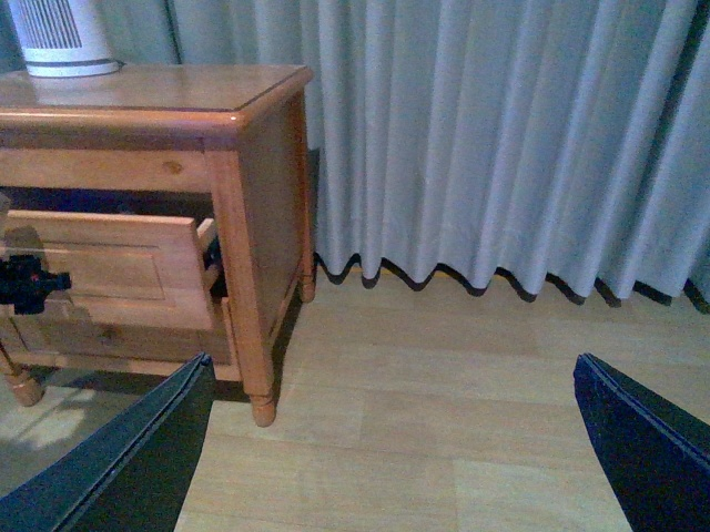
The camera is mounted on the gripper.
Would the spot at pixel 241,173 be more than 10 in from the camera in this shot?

yep

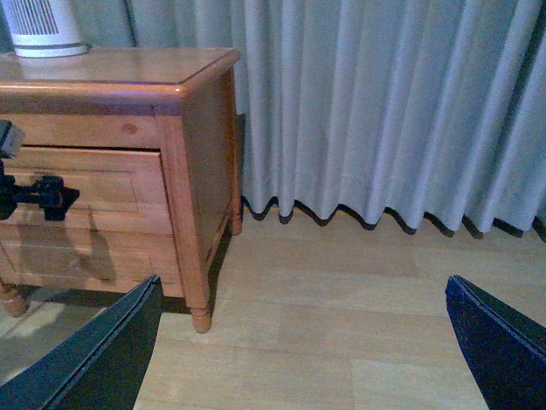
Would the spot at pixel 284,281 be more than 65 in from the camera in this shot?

nope

